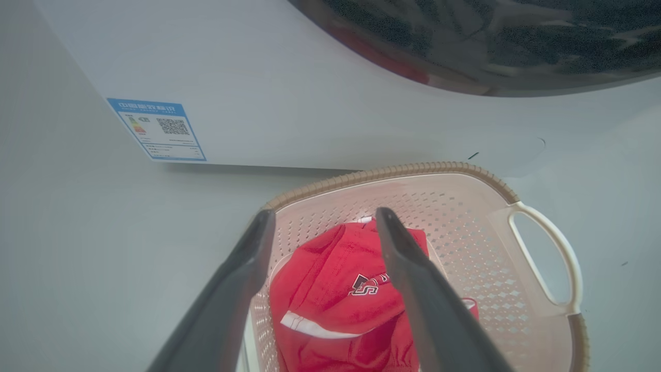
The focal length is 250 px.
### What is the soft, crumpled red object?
It appears to be a red garment or piece of cloth.

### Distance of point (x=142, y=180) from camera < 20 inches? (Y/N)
Y

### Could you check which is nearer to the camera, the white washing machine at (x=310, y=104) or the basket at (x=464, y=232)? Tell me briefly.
The white washing machine, I think.

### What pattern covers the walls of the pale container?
Rows of small holes

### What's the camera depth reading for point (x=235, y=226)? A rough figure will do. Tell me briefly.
Looks like 13 inches.

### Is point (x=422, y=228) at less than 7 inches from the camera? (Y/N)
N

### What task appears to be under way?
Handling laundry

